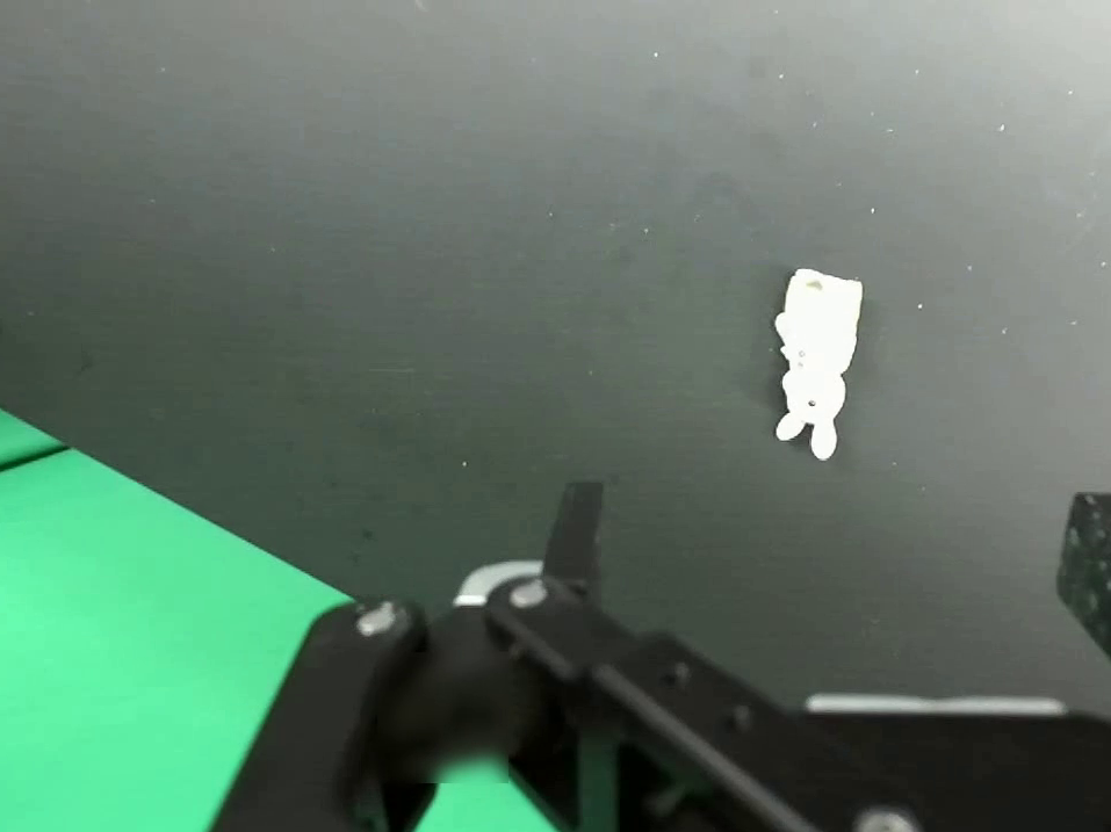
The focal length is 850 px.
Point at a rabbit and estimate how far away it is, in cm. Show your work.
Position in the image: (821, 338)
Endpoints: (795, 438), (827, 274)
Size in the image = √((827 - 795)² + (438 - 274)²) = 167 px
True size ≈ 9.4 cm
Depth = focal length × true size / size in the image = 850 × 9.4 / 167 = 47.8 cm
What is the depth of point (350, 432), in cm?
52.8
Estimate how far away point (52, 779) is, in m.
0.611
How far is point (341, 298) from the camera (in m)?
0.502
